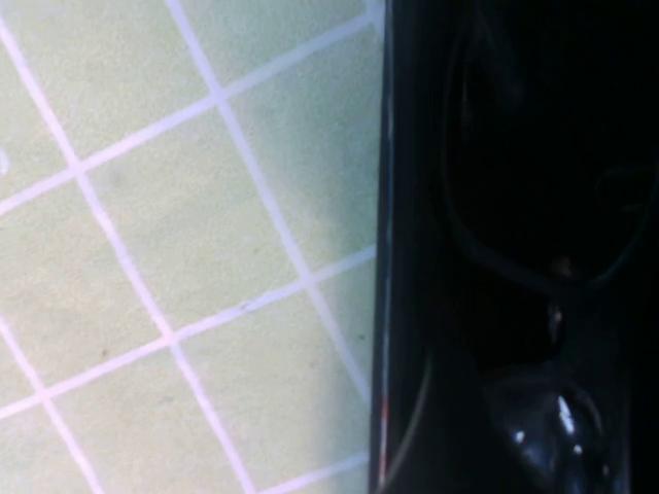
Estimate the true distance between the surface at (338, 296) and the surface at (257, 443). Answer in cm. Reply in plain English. Approximately 4 centimetres.
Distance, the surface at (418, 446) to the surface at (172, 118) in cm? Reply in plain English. I'd say 10 centimetres.
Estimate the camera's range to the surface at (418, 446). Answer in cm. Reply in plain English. Maybe 7 centimetres.
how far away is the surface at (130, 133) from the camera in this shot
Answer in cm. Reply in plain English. The camera is 15 centimetres from the surface at (130, 133).
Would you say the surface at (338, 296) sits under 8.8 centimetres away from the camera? no
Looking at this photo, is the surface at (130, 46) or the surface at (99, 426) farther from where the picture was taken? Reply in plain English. the surface at (99, 426)
